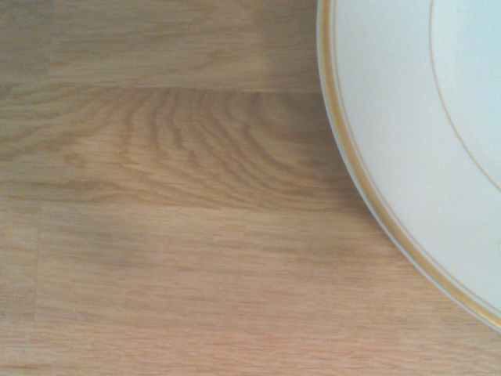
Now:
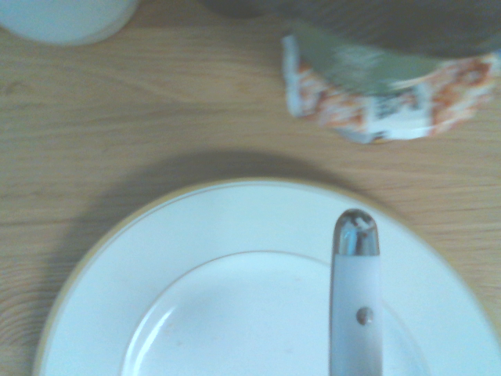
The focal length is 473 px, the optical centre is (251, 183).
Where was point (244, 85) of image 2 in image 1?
out of view
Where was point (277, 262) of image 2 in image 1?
out of view
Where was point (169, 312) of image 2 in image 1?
out of view
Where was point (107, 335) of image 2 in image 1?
out of view
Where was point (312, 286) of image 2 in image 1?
out of view
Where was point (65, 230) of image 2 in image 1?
out of view
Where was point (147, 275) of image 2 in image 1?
out of view
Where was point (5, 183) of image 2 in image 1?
out of view
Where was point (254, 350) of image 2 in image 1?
out of view
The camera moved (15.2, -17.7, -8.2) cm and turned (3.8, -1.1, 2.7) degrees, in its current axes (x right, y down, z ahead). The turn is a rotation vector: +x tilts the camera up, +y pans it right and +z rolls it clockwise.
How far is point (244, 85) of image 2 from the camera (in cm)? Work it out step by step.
Match in image 1: out of view, so can't triangulate
Estimated depth ~ 29.8 cm
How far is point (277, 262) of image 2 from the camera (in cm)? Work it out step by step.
Match in image 1: out of view, so can't triangulate
Estimated depth ~ 27.3 cm
